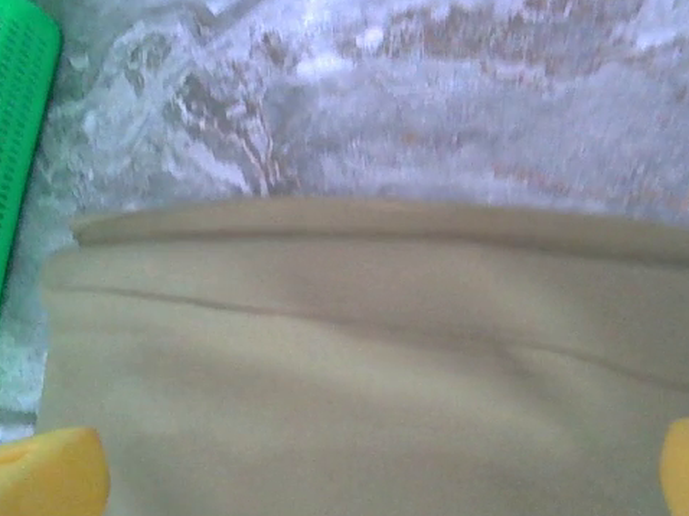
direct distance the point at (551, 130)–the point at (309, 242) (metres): 0.123
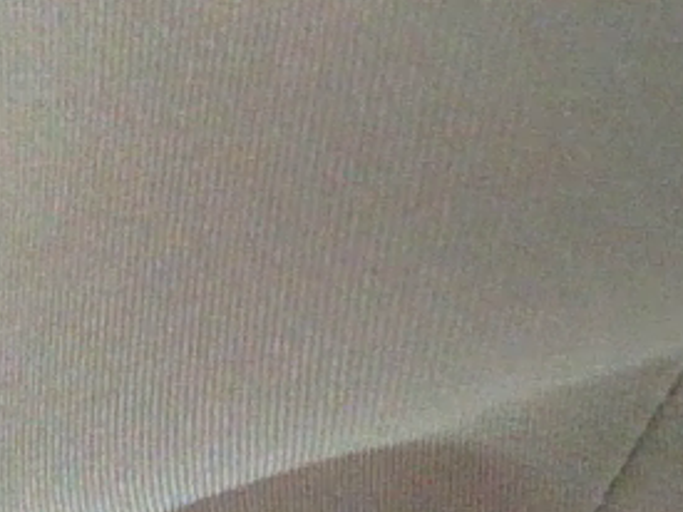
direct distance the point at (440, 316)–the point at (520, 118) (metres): 0.018
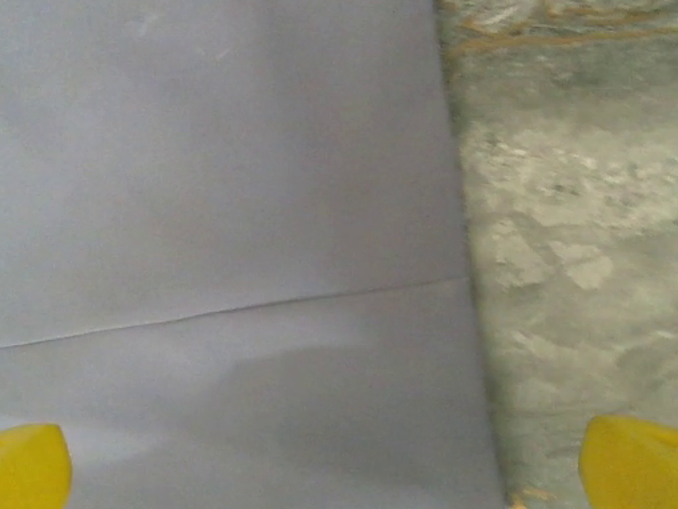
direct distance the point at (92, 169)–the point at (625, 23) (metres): 0.185
